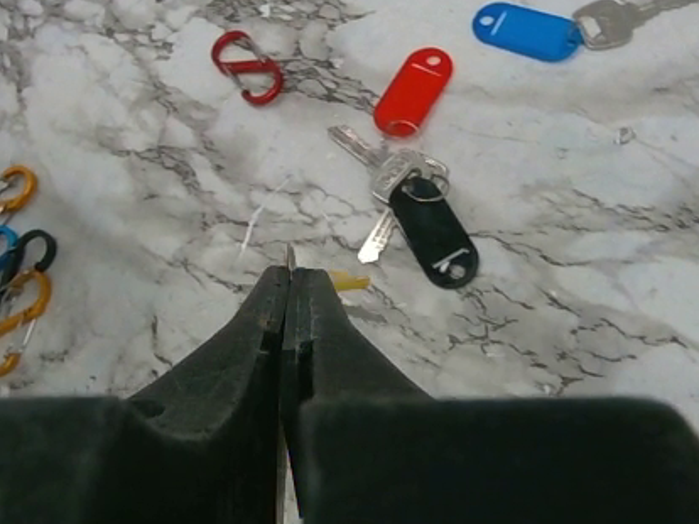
Q: The blue key at (527, 31) length? I need it in inches.
A: approx. 2.0 inches
Q: How wide must the gripper open to fit around the red key at (412, 90)? I need it in inches.
A: approx. 0.9 inches
Q: Let me check the distance from the blue key at (527, 31) to the red key at (412, 90). I need it in inches.
A: approx. 2.2 inches
